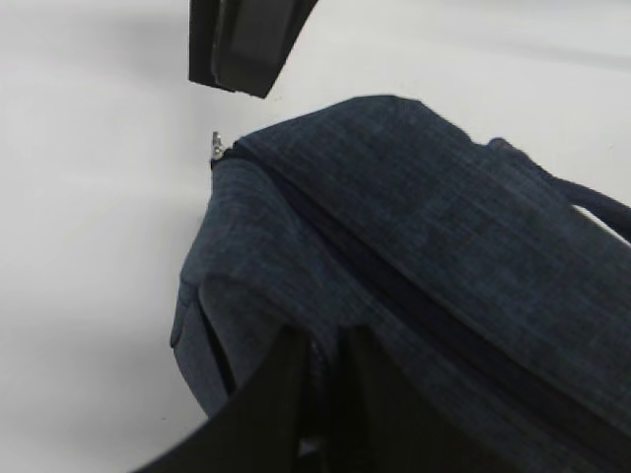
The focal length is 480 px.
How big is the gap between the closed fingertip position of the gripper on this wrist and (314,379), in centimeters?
1.3

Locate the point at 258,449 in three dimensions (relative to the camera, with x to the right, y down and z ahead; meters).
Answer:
(-0.008, 0.031, 0.067)

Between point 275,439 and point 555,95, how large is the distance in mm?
288

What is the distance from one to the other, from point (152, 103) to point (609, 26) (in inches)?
11.23

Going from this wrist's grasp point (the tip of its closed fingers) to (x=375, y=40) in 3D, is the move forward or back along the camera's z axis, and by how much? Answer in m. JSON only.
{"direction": "forward", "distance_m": 0.182}

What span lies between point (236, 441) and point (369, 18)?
0.288 metres

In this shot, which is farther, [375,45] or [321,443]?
[375,45]

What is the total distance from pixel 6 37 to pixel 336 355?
32.6 centimetres

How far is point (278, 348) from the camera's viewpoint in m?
0.102

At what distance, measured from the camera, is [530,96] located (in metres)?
0.292

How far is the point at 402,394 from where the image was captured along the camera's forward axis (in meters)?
0.085

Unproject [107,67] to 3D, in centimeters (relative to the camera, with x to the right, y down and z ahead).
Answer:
(-12.8, -9.5, 30.3)

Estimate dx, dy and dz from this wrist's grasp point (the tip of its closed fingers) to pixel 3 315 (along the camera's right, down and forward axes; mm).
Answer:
(-172, 17, 146)

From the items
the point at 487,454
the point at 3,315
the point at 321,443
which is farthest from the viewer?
the point at 3,315

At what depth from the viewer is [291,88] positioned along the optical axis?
11.56 inches

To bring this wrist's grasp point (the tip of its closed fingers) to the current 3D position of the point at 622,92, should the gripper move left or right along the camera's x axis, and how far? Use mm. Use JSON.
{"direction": "right", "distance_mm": 180}

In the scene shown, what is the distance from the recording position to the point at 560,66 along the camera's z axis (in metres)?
0.297

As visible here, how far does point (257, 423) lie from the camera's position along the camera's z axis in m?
0.074

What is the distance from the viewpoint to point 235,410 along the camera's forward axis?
3.09 inches

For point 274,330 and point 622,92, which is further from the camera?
point 622,92

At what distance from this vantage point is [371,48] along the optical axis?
0.300 m

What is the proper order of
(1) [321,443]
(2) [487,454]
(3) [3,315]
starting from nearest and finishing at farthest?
1. (2) [487,454]
2. (1) [321,443]
3. (3) [3,315]

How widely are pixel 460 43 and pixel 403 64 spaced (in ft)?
0.125

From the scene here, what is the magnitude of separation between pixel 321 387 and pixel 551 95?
25.7 cm

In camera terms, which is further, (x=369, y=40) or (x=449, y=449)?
(x=369, y=40)

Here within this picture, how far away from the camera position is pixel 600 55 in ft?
0.978

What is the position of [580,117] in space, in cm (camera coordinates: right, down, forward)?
(15.6, -6.0, 28.8)
